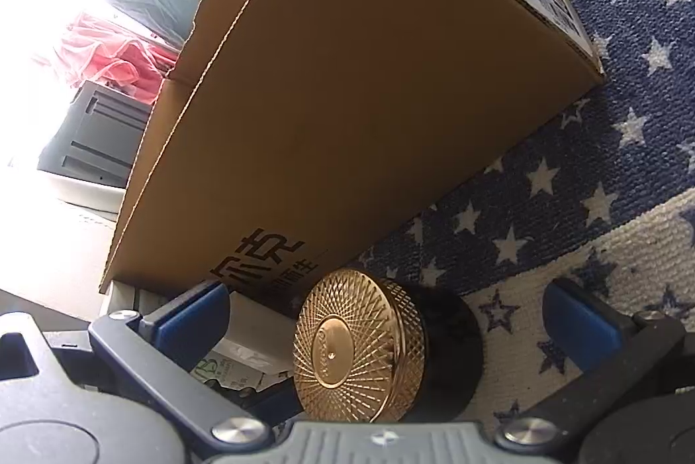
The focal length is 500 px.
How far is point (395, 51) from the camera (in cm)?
16.5
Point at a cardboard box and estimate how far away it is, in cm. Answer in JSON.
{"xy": [324, 100], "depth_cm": 18.1}
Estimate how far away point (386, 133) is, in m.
0.20
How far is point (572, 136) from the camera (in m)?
0.19
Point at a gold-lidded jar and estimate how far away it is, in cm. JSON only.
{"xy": [372, 343], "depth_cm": 15.3}
